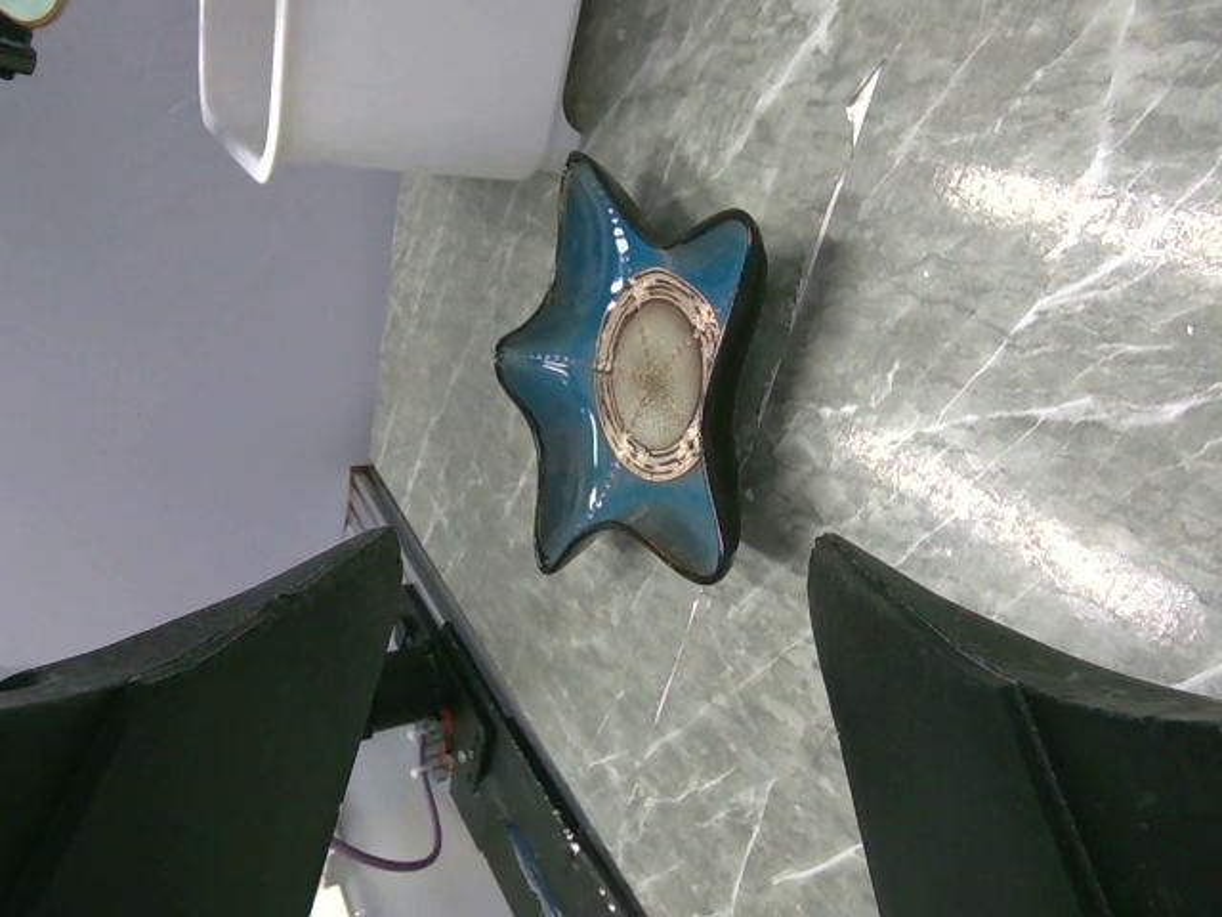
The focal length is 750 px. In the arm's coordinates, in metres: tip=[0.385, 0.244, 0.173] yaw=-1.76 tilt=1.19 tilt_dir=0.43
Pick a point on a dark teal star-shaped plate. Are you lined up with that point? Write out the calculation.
Dark teal star-shaped plate: pixel (621, 373)
Spot straight below the gripper: (1020, 505)
Error right in the picture: about -0.206 m
Error up in the picture: about 0.056 m
Picture right, in the arm's axes = (cos(yaw), sin(yaw)) = (cos(-1.76), sin(-1.76)) = (-0.188, -0.982)
Picture up, in the arm's axes = (-sin(yaw), cos(yaw)) = (0.982, -0.188)
Move = error right * picture right + error up * picture up = -0.206 * (-0.188, -0.982) + 0.056 * (0.982, -0.188) = (0.094, 0.192) m
Goal = tip + move = (0.385, 0.244) + (0.094, 0.192) = (0.479, 0.436) m
Length of the move = sqrt(0.094^2 + 0.192^2) = 0.214 m
Lined up (within 0.02 m)? 0.214 >= 0.02, so no
